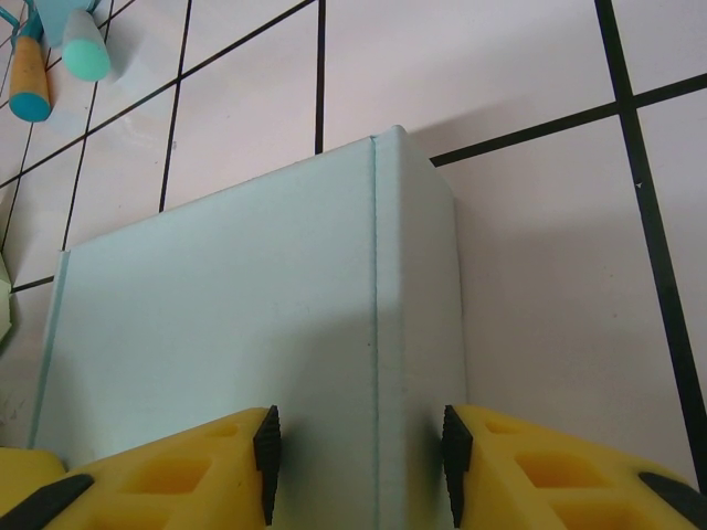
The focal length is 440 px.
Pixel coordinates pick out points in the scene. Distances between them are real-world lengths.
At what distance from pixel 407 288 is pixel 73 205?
273 millimetres

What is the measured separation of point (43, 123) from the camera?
1.131 ft

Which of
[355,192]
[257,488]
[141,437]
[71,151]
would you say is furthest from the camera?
[71,151]

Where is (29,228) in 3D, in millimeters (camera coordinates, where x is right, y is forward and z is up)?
(-231, 308, 30)

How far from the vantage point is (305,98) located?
0.594ft

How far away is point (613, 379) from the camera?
0.099m

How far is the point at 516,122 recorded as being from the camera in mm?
128

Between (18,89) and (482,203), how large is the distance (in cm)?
37.1

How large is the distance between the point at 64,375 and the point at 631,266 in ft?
0.583

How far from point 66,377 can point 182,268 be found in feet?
0.216

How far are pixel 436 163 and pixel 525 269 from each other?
0.148ft

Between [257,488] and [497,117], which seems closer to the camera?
[257,488]

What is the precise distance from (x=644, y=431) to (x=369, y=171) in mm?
84

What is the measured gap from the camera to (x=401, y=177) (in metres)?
0.099

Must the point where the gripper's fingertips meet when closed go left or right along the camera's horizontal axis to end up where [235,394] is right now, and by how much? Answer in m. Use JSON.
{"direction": "left", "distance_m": 0.031}

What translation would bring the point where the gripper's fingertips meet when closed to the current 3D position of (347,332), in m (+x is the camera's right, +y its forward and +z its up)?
(-0.003, 0.000, 0.021)

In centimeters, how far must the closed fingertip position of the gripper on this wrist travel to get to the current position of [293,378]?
1.9

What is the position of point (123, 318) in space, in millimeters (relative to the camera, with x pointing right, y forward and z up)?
(-74, 139, -16)

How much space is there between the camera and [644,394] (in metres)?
0.096

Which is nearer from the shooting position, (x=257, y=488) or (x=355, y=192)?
(x=257, y=488)

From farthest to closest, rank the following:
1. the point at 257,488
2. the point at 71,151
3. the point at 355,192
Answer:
the point at 71,151 → the point at 355,192 → the point at 257,488

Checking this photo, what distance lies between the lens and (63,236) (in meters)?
0.275

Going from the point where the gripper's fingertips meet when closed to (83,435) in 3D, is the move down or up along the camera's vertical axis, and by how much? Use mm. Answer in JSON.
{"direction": "down", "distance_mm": 18}

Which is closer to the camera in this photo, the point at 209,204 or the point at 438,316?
the point at 438,316

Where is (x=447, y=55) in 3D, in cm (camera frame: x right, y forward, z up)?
(3.2, 14.7, 7.3)

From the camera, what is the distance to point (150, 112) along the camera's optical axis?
9.90 inches

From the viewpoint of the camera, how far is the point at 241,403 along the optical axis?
0.343 feet
